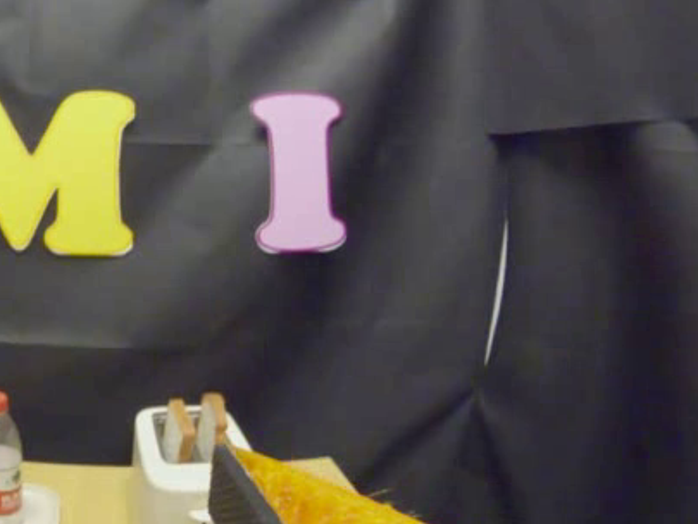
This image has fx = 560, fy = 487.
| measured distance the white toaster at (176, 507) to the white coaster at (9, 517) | 0.233 metres |
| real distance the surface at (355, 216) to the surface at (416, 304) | 0.214 metres |
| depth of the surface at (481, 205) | 1.039 metres |
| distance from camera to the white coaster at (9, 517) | 0.514 metres |
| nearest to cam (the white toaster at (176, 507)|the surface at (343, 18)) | the white toaster at (176, 507) |
